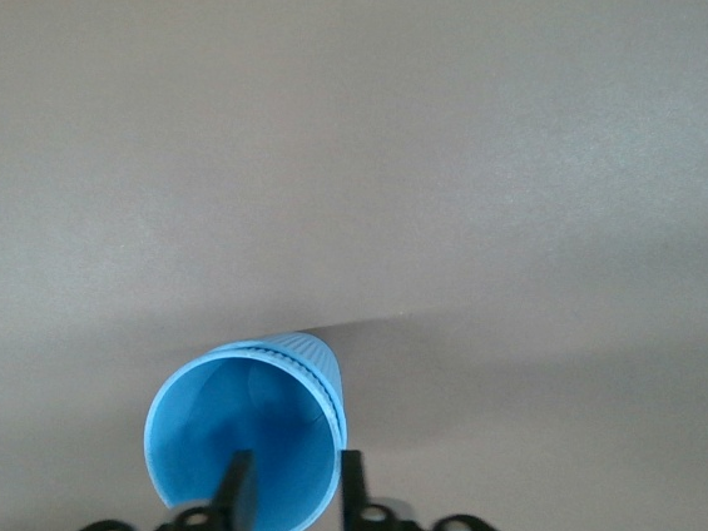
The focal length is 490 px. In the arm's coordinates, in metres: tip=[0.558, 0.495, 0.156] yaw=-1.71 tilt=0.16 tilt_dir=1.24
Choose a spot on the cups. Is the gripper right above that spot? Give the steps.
Cups: at (243, 436)
Spot straight below the gripper: (345, 373)
Offset right in the image: about -0.050 m
Offset up in the image: about -0.023 m
Image right, in the arm's axes = (cos(yaw), sin(yaw)) = (cos(-1.71), sin(-1.71)) = (-0.139, -0.990)
Image up, in the arm's axes = (-sin(yaw), cos(yaw)) = (0.990, -0.139)
Move = offset right * image right + offset up * image up = -0.050 * (-0.139, -0.990) + (-0.023) * (0.990, -0.139) = (-0.016, 0.053) m
New position = tip + move = (0.558, 0.495) + (-0.016, 0.053) = (0.542, 0.548) m
Length of the move = sqrt((-0.016)^2 + 0.053^2) = 0.055 m
Lined up (within 0.02 m)? 0.055 >= 0.02, so no
